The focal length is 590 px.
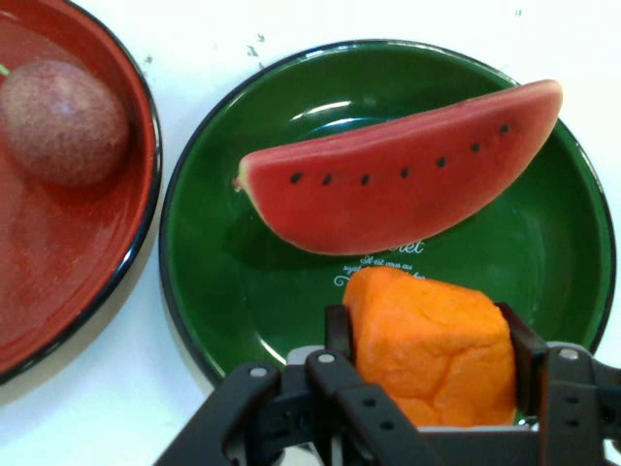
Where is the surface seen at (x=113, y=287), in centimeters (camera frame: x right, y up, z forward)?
(-9.4, -2.6, 28.0)

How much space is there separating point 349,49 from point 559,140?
0.12 m

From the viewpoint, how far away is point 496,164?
0.28 meters

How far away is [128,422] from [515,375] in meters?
0.21

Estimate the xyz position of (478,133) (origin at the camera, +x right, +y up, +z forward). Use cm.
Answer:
(7.6, 4.5, 26.7)

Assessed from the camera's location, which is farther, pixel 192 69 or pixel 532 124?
pixel 192 69

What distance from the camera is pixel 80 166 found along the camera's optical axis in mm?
297

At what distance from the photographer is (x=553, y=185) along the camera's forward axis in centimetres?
31.9

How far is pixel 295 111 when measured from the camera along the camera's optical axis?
33.3cm

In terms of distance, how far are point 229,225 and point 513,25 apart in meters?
0.22

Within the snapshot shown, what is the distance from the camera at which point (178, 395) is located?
29.6 centimetres

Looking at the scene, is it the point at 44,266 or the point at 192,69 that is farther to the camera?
the point at 192,69

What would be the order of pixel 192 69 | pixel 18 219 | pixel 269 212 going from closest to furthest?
pixel 269 212
pixel 18 219
pixel 192 69

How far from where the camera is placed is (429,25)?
0.37 metres

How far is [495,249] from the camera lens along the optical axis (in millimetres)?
320

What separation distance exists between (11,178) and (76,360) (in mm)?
111

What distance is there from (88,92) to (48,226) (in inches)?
3.13

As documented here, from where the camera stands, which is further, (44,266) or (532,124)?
(44,266)

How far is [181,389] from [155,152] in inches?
4.76

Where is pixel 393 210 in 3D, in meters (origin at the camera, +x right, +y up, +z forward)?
(0.040, 0.011, 0.286)

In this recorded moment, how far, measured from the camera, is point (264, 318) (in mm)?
306

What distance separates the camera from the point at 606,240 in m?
0.30

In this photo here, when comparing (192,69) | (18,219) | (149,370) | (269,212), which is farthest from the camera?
(192,69)
